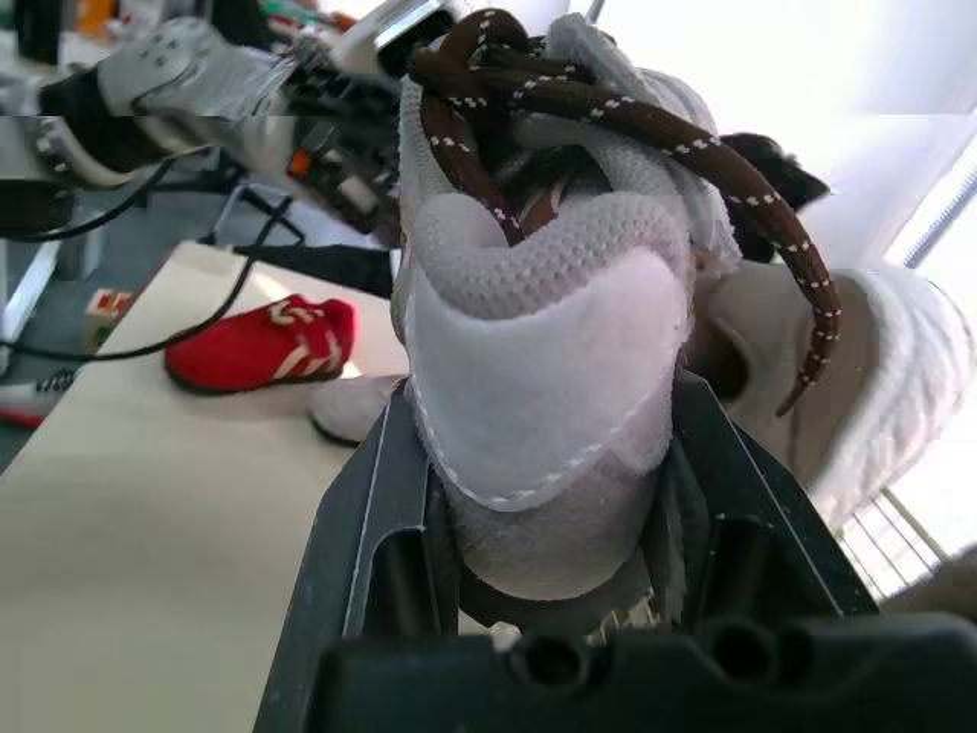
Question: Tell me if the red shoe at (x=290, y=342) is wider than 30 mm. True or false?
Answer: true

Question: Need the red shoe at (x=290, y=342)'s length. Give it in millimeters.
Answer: That's around 158 mm.

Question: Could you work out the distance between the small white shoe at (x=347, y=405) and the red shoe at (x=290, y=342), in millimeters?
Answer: I'd say 74 mm.

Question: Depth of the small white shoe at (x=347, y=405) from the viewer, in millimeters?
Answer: 490 mm, roughly.

